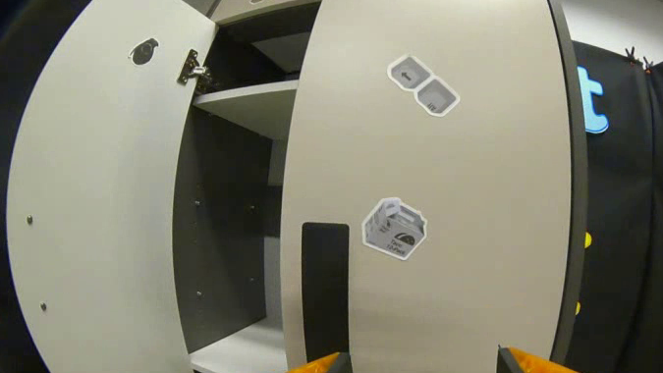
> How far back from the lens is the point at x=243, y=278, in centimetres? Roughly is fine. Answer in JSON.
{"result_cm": 57}
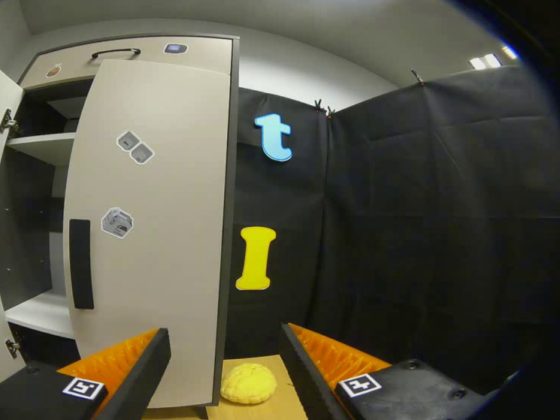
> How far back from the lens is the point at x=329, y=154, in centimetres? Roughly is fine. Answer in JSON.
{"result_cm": 122}
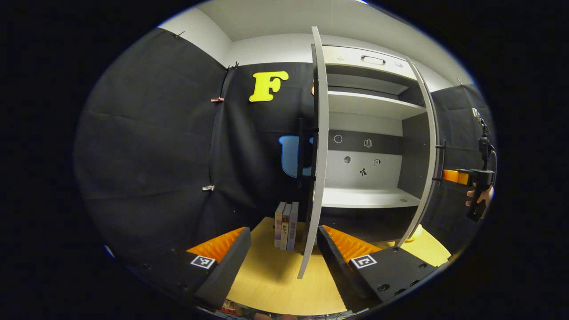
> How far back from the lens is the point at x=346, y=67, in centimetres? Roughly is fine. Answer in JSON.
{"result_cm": 44}
